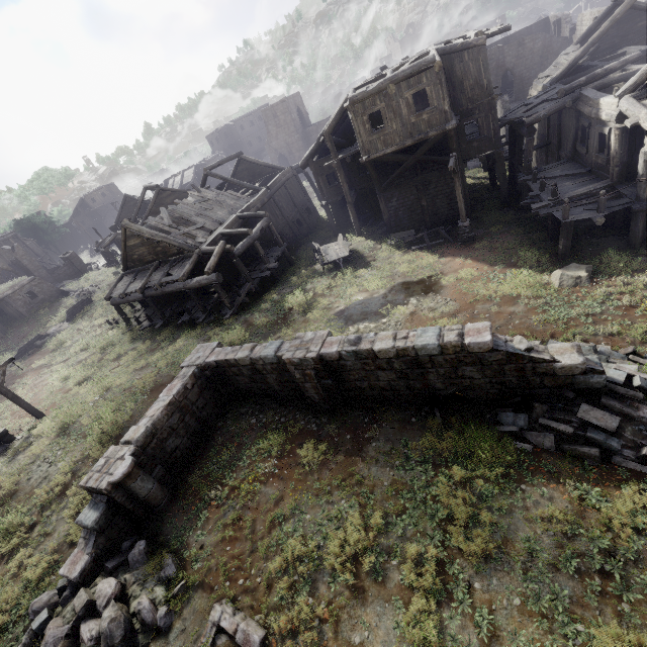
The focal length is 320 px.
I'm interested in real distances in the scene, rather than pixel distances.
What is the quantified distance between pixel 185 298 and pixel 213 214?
654 centimetres

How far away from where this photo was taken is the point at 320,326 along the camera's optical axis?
16.0 m

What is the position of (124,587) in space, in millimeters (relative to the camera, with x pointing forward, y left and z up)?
(8062, 4951, -6589)

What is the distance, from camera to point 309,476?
30.3 ft

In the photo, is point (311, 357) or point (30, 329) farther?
point (30, 329)

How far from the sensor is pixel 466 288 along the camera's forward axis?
574 inches

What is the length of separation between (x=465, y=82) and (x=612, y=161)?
850 cm

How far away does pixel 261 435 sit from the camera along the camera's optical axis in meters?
11.2

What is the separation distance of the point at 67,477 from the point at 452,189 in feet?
80.0

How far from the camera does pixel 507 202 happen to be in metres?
20.4

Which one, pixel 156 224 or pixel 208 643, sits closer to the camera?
pixel 208 643

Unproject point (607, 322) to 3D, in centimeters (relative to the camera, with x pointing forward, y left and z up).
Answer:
(1038, -909, 2)

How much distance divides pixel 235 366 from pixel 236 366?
50 millimetres

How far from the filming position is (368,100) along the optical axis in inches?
665

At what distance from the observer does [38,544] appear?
10.4 m

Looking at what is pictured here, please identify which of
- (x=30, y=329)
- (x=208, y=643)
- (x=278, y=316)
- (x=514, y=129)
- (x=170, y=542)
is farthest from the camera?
(x=30, y=329)

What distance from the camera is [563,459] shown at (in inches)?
295

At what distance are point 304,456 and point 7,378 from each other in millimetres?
26515

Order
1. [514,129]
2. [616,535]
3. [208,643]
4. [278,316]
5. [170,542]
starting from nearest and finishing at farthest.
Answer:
[616,535] < [208,643] < [170,542] < [278,316] < [514,129]

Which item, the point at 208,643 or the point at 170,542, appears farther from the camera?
the point at 170,542

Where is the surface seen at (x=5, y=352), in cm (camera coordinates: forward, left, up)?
(2692, 2646, -240)

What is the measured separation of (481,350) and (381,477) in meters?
4.20

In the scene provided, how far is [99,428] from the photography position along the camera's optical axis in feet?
44.1
